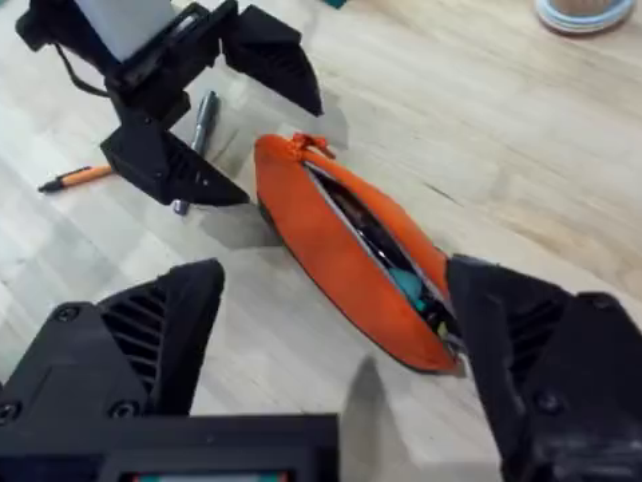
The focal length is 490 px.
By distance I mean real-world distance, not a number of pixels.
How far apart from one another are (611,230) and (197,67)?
0.341 metres

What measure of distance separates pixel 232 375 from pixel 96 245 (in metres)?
0.207

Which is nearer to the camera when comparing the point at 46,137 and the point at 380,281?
the point at 380,281

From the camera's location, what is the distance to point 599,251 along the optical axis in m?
0.361

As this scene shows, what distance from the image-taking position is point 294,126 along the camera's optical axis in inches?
19.08

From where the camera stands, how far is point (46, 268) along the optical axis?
50.7 cm

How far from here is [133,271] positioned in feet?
1.557

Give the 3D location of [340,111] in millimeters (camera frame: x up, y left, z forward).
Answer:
(126, -19, 475)

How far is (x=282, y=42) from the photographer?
15.45 inches

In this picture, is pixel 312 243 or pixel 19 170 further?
pixel 19 170

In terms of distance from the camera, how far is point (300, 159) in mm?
354

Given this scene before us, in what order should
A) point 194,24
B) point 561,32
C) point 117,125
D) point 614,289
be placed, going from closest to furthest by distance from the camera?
point 614,289
point 194,24
point 561,32
point 117,125

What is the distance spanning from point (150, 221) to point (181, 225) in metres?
0.036

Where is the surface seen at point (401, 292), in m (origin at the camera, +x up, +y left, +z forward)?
(-0.034, -0.053, 0.320)

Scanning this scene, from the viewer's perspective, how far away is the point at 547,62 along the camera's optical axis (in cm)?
43.1

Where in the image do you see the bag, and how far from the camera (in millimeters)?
[359, 255], 329 millimeters

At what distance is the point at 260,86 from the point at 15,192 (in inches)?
12.01

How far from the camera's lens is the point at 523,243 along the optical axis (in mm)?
380
